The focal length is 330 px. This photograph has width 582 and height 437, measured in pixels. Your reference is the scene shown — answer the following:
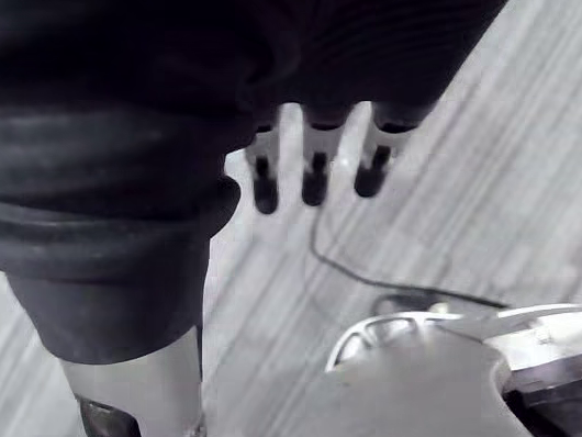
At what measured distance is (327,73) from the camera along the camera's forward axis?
0.257 feet

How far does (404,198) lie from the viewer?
1.790ft

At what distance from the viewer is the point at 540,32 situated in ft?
1.69

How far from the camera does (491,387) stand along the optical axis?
6.58 inches

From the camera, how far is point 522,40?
520mm

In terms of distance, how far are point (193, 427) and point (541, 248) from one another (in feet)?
1.80

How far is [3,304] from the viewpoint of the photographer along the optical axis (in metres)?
0.77

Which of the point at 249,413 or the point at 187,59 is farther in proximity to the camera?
the point at 249,413

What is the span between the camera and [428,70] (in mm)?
85

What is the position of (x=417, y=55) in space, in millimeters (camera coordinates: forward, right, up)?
(79, 30, 38)

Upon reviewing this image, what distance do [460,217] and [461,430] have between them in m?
0.44

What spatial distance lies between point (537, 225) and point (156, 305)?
22.78 inches

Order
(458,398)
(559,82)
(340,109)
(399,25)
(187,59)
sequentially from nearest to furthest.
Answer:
(187,59), (399,25), (340,109), (458,398), (559,82)

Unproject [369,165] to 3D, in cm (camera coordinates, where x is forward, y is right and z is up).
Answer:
(18.8, 4.5, 3.0)

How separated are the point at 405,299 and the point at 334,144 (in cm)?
43.2

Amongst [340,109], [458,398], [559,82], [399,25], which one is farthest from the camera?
[559,82]

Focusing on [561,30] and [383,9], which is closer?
[383,9]

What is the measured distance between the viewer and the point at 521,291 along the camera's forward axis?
48.1 centimetres

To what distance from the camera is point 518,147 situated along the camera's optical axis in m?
0.51

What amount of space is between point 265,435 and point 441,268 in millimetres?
413

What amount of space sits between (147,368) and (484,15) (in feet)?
0.41

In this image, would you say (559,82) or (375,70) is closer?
(375,70)

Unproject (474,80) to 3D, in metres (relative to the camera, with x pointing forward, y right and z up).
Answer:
(0.536, 0.294, 0.218)
